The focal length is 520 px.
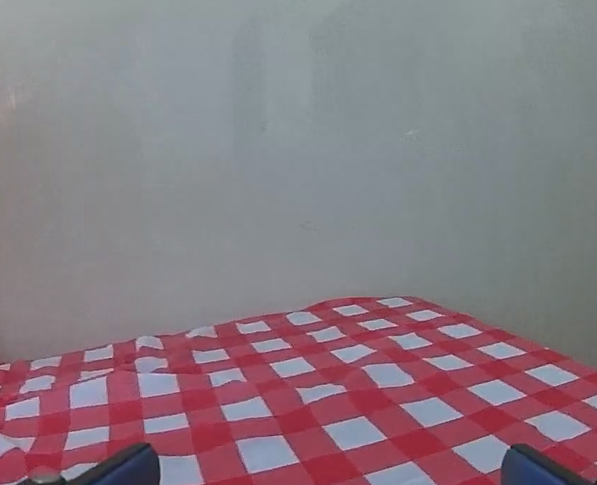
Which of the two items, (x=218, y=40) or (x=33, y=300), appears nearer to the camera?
(x=33, y=300)

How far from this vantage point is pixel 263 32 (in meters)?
0.562

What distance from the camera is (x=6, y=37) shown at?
47.4cm

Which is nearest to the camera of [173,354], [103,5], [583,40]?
[173,354]

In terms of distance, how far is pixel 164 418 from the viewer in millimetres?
341

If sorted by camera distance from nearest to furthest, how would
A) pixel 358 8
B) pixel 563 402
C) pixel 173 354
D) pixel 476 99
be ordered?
pixel 563 402 → pixel 173 354 → pixel 358 8 → pixel 476 99

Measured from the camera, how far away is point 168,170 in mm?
544

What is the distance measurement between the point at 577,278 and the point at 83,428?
2.357 ft

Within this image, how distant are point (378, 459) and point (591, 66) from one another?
736 mm

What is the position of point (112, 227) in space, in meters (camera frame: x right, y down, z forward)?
(-0.194, -0.020, 0.531)

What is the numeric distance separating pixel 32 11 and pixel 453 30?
1.665ft

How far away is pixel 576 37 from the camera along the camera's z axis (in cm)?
70.3

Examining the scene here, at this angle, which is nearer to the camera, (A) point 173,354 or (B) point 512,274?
(A) point 173,354

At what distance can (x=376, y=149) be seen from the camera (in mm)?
615

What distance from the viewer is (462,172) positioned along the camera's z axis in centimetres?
65.6

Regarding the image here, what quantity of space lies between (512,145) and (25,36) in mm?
620

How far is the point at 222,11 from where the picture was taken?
0.545 m

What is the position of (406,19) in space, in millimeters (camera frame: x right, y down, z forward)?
(129, -283, 613)

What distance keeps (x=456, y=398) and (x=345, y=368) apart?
4.08 inches

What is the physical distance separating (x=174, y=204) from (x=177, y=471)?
0.327 m

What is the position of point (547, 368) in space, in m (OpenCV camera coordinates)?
(0.194, 0.094, 0.371)

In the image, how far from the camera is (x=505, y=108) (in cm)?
67.0

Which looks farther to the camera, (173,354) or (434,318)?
(434,318)
